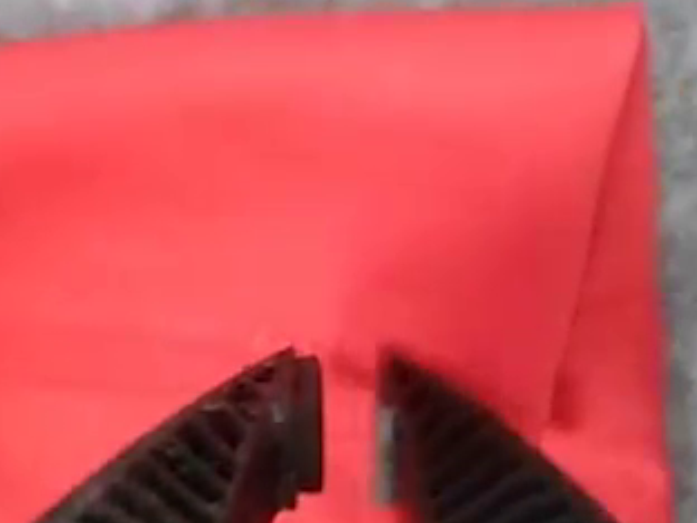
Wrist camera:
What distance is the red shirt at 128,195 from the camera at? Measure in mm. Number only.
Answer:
128
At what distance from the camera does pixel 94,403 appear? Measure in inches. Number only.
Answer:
5.6
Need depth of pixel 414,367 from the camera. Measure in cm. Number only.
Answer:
13.1
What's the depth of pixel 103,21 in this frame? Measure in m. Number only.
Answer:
0.123
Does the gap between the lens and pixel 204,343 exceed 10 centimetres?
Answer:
yes
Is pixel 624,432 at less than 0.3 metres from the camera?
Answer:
yes
